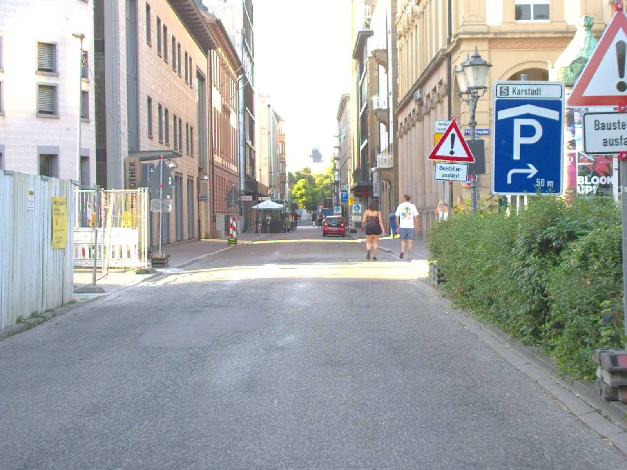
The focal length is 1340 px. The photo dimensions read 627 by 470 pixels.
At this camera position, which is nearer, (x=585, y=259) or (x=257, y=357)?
(x=585, y=259)

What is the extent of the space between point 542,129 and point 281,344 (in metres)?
5.65

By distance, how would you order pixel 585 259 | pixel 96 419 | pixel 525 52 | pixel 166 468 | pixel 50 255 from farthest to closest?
1. pixel 525 52
2. pixel 50 255
3. pixel 585 259
4. pixel 96 419
5. pixel 166 468

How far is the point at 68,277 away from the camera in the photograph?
68.6 ft

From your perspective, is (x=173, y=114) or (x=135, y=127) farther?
(x=173, y=114)

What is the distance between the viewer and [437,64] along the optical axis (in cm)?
5992

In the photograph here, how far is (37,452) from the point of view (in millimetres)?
8821

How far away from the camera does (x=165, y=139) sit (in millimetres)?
53558

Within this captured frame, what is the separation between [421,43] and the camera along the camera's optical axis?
6919cm

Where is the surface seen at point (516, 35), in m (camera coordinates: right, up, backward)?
(6.76, 6.59, -44.54)

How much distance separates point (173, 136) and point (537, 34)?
1850cm

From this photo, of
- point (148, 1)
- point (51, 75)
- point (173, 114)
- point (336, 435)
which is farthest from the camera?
point (173, 114)

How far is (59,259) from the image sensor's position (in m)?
20.1

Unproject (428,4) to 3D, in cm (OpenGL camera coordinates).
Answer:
(541, 1072, -6282)

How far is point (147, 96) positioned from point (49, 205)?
3064 centimetres

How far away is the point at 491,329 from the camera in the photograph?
1679 cm

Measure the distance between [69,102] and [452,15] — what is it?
18.7 meters

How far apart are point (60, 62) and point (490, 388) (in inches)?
1151

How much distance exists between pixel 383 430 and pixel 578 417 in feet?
5.51

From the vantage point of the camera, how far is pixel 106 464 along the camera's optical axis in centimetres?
828

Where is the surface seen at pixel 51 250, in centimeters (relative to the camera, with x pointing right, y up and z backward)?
(-381, -22, -1954)

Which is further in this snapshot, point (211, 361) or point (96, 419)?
point (211, 361)

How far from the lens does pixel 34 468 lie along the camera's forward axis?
8.29 metres
